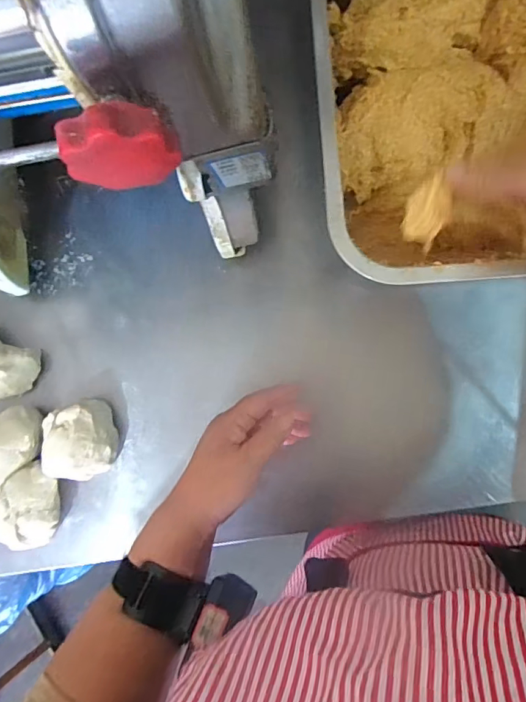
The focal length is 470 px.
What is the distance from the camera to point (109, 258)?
1.674 feet

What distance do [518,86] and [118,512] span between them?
551 mm

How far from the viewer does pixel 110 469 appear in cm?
48.8

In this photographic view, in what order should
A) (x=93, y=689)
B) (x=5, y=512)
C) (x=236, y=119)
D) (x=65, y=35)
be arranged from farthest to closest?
(x=5, y=512)
(x=93, y=689)
(x=236, y=119)
(x=65, y=35)

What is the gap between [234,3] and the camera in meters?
0.196

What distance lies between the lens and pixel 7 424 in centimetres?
46.2

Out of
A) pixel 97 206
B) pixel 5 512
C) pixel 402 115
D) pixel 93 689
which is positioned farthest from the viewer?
pixel 97 206

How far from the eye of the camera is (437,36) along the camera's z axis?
1.249 feet

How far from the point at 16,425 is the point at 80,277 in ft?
0.529

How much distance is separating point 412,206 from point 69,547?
1.499 feet

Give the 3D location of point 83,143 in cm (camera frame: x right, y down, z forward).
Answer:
(-6.5, -7.6, 16.9)

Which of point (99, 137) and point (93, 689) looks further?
point (93, 689)

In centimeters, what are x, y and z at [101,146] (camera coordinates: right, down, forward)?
(-5.9, -7.6, 17.0)

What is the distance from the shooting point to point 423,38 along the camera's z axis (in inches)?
15.02

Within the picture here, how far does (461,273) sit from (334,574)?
0.255 meters

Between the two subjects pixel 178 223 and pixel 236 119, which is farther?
pixel 178 223

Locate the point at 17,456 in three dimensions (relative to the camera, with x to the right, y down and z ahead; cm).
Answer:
(-22.9, 9.6, 46.4)

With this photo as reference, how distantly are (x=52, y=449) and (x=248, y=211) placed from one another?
0.289 metres

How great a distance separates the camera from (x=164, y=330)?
504 mm

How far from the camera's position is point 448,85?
0.383 m

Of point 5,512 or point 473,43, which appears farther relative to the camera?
point 5,512

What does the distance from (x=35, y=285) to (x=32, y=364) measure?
87mm

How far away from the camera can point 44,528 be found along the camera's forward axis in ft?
1.556
